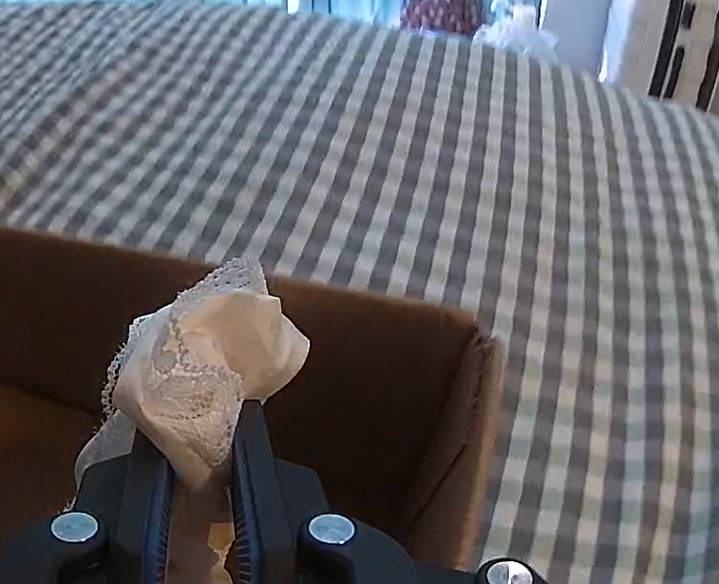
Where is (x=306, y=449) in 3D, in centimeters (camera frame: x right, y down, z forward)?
(-1.7, 5.5, 19.9)

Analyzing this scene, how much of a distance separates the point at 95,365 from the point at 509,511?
6.81 inches

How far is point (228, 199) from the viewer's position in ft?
1.051

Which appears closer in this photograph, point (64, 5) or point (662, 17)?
point (64, 5)

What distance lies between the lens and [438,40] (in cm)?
43.1

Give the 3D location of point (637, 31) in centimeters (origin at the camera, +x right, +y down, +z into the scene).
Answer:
(83.5, -69.2, 141.1)

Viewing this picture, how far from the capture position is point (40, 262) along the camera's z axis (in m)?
0.164

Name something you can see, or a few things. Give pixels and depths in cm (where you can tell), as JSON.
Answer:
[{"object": "grey checked cover", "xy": [628, 291], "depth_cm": 29.6}, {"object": "white lace-trimmed sock", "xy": [207, 378]}]

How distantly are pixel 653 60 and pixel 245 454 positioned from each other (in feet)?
5.704

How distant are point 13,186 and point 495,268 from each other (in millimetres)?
287

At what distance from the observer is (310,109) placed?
14.69 inches

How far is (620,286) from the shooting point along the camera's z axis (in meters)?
0.298

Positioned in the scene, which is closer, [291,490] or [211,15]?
[291,490]

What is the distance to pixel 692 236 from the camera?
0.316m

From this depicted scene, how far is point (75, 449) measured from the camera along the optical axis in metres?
0.220

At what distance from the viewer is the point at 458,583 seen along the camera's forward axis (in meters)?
0.075

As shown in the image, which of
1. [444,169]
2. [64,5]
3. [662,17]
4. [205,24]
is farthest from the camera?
[662,17]

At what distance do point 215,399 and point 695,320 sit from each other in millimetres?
276
